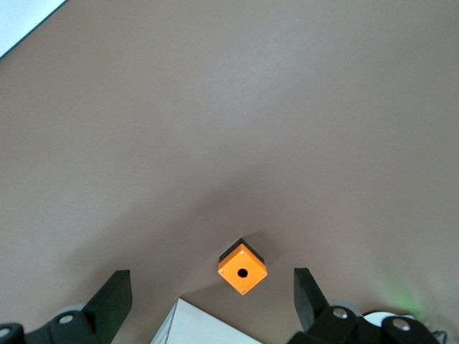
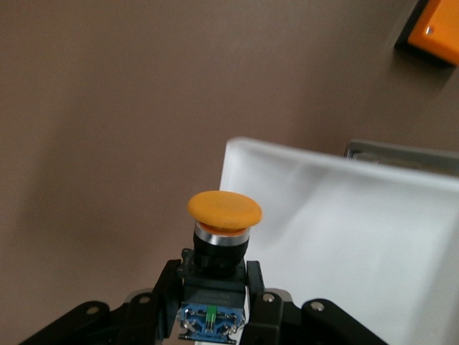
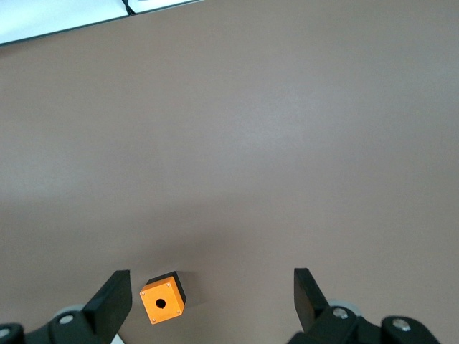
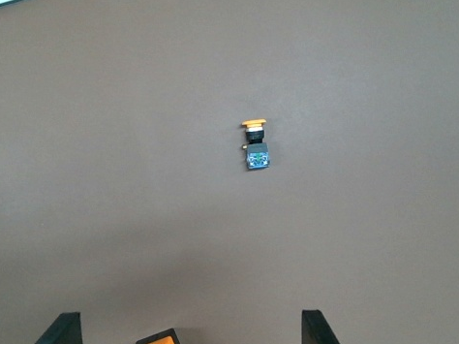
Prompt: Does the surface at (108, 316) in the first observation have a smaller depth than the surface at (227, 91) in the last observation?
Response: Yep

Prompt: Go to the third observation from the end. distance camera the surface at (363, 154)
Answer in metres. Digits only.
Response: 0.349

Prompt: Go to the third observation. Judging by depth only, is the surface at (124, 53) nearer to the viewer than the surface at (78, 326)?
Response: Nope

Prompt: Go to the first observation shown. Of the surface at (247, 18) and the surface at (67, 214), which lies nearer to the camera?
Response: surface at (247, 18)

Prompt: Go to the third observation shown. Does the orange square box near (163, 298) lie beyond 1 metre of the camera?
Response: Nope

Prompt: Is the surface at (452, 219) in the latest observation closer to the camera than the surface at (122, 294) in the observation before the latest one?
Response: Nope

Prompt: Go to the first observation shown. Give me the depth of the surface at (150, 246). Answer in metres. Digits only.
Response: 0.634

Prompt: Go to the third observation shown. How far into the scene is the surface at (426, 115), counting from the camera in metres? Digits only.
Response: 0.628

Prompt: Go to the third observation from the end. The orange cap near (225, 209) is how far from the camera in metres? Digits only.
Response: 0.144

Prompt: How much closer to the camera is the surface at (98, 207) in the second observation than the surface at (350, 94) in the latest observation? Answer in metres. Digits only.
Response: 0.177

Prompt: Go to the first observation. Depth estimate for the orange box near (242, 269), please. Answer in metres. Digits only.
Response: 0.586

